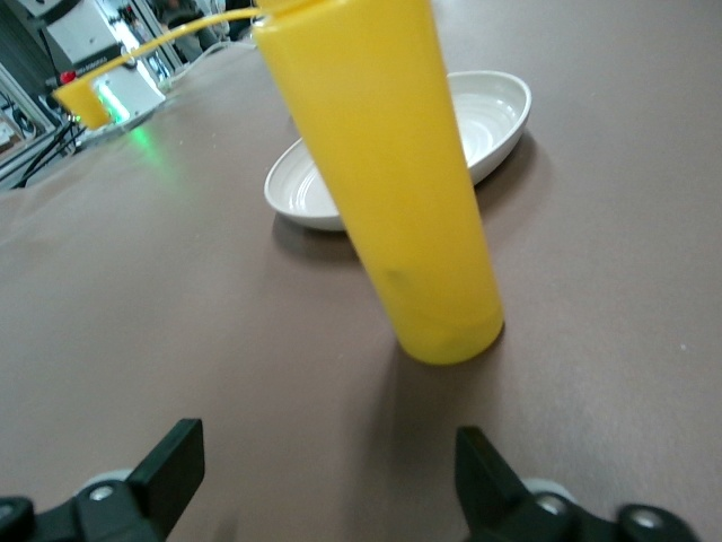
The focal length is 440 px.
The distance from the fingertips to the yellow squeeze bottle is 12.5 centimetres.
